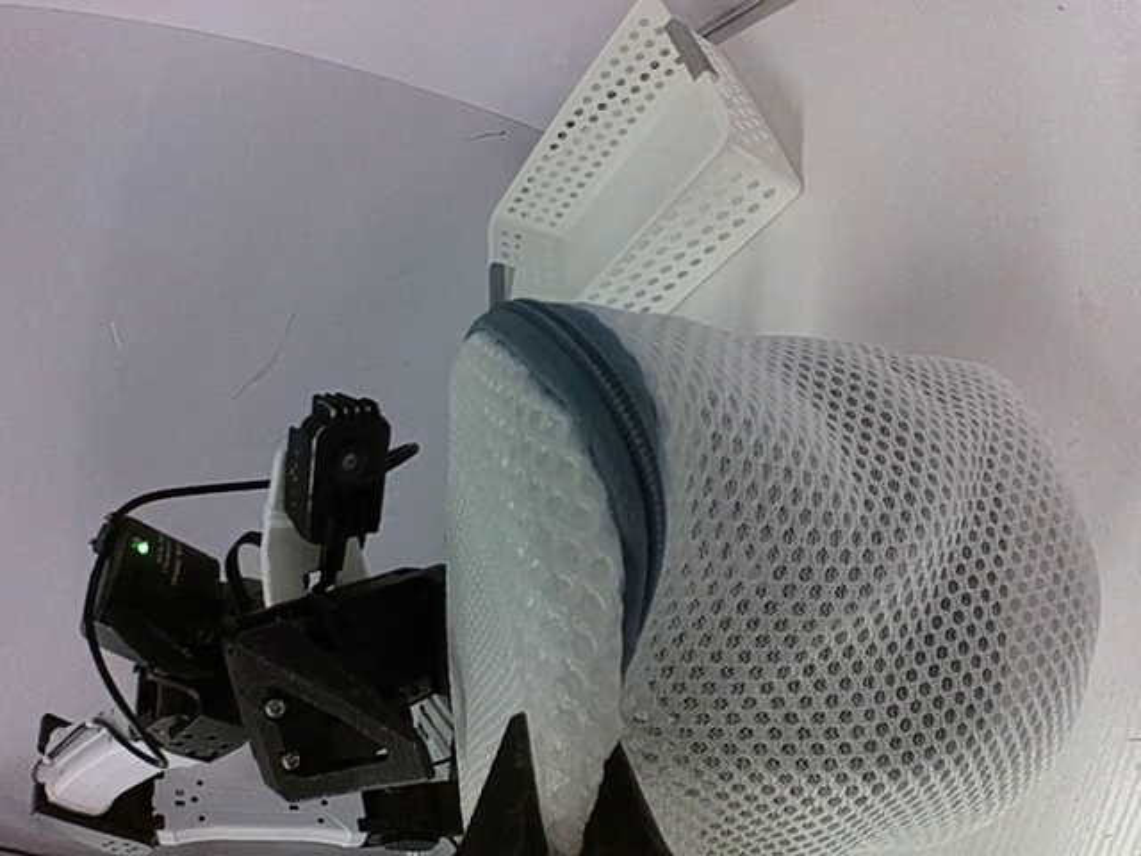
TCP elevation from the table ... 0.232m
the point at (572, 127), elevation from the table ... 0.068m
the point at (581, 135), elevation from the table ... 0.055m
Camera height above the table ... 0.286m
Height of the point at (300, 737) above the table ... 0.259m
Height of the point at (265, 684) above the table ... 0.272m
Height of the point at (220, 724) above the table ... 0.288m
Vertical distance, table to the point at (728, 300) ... 0.000m
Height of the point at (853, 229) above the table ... 0.000m
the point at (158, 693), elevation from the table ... 0.322m
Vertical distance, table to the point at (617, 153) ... 0.015m
